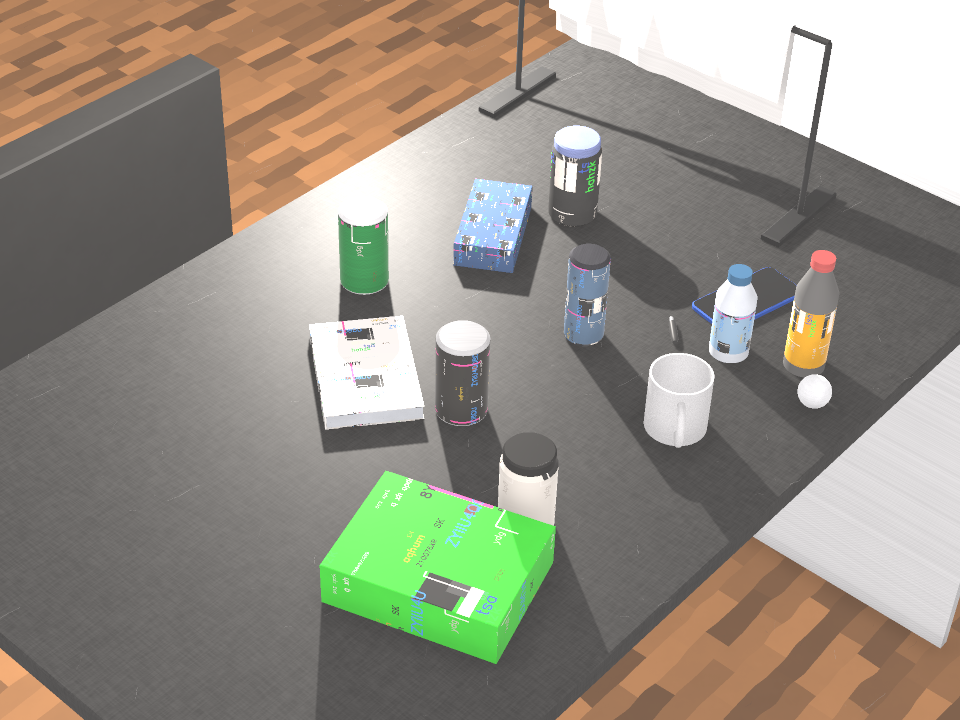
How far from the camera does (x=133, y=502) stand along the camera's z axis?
2.07m

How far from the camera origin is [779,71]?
7.903 feet

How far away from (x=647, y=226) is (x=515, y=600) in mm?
791

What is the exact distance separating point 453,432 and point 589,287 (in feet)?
0.85

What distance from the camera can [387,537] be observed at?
1.95m

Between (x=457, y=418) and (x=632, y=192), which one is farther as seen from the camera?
(x=632, y=192)

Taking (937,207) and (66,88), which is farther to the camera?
(66,88)

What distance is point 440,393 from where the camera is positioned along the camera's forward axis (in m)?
2.16

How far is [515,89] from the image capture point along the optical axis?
9.058 feet

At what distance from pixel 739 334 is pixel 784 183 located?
17.01 inches

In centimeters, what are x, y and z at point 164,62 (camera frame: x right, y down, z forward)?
(-80.1, -75.5, 446.4)

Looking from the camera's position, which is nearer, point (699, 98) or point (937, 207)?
point (937, 207)

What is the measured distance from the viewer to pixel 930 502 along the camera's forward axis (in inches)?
113.97

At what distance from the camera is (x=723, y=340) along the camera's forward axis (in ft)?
7.43

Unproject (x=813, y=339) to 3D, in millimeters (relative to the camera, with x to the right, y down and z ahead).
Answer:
(422, -26, 2225)

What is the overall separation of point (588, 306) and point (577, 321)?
0.03 meters

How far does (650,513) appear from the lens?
2.07m
